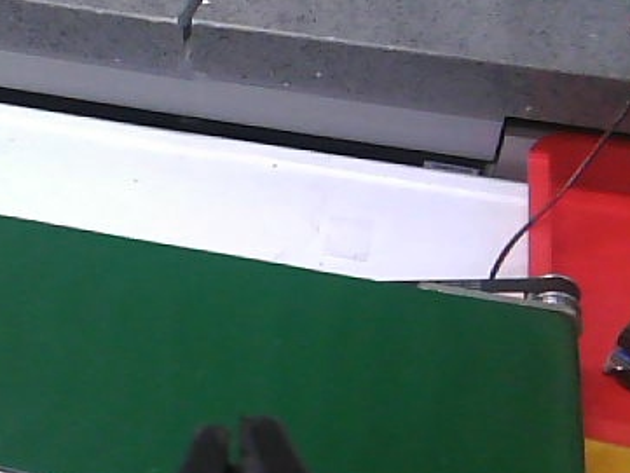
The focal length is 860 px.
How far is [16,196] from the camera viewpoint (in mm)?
574

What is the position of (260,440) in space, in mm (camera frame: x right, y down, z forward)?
(-7, 25, 107)

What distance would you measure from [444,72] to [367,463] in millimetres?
295

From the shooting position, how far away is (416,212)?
0.59 metres

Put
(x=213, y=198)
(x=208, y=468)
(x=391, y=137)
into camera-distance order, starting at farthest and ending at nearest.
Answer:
(x=391, y=137) > (x=213, y=198) > (x=208, y=468)

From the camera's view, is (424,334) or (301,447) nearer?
(301,447)

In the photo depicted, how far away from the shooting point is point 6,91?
65.5cm

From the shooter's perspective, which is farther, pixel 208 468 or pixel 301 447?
pixel 301 447

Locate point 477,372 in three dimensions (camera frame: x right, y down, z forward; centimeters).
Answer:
(7.3, 6.2, 40.1)

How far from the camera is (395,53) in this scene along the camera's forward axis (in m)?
0.56

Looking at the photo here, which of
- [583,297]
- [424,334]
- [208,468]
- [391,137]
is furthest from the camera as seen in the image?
[391,137]

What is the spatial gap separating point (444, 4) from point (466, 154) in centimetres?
10.5

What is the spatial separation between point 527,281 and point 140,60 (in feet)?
1.02

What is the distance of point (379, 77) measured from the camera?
578 millimetres

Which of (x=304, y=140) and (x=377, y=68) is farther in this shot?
(x=304, y=140)

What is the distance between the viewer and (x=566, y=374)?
405mm

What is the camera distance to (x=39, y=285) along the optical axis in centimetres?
41.9

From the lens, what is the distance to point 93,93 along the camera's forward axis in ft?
2.10

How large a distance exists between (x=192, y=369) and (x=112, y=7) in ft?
0.99

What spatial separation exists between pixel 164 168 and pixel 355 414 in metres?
0.29

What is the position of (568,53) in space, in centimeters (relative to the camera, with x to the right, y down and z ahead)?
(15.9, -11.6, 57.0)

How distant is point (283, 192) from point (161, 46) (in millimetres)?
132

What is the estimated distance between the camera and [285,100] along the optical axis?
24.25 inches
